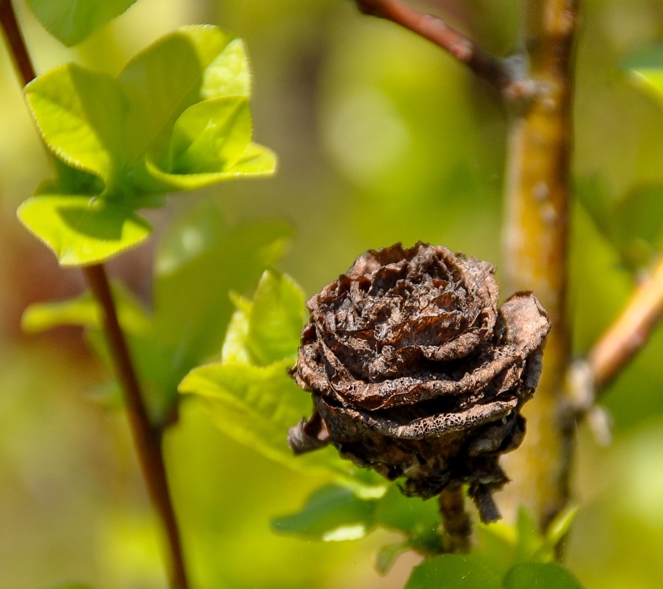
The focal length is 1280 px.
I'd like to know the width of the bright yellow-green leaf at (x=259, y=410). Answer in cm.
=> Roughly 0.9 cm.
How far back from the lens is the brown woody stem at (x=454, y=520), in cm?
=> The brown woody stem at (x=454, y=520) sits about 10.9 cm away.
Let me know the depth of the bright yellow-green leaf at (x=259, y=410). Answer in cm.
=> 11.7 cm, roughly.
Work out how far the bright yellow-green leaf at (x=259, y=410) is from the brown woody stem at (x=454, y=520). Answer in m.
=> They're about 0.020 m apart.
